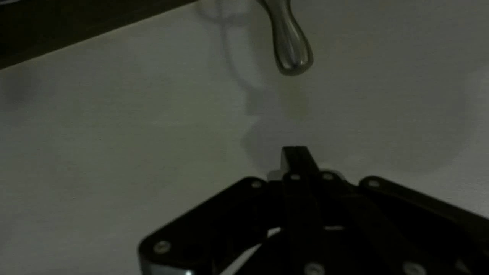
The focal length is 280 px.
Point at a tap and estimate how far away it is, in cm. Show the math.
Pixel: (292, 52)
Endpoints: (273, 38), (301, 30)
Span in pixels = sqrt((301 - 273)^2 + (38 - 30)^2) = 29 px
Physical span: about 2.1 cm
Distance = focal length * physical span / span in pixels = 280 * 2.1 / 29 = 20.3 cm
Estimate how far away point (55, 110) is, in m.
0.374
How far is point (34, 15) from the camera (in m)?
0.350
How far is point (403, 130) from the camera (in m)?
0.330
